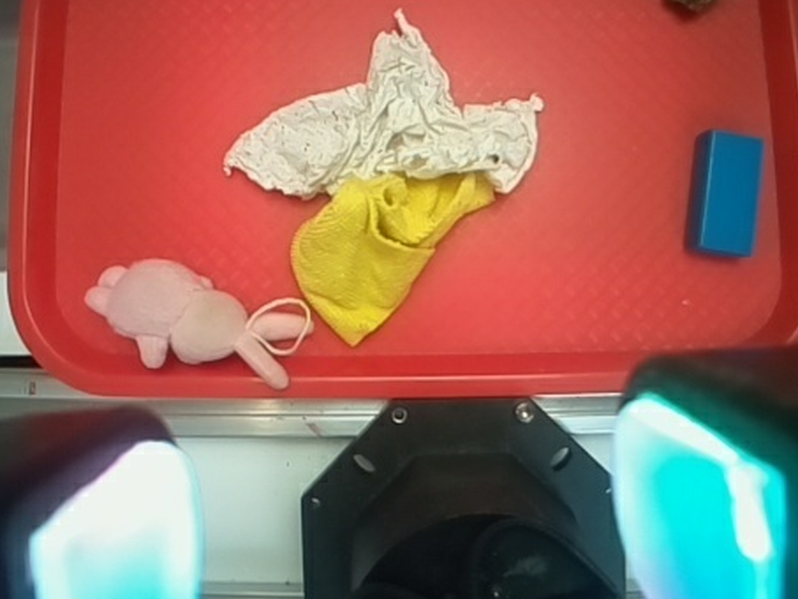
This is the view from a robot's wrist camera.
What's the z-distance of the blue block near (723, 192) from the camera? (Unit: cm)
30.3 centimetres.

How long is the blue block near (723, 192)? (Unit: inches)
Estimated 2.7 inches.

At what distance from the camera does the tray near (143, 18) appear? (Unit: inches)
I'd say 12.6 inches.

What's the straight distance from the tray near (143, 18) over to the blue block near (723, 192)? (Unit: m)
They're about 0.331 metres apart.

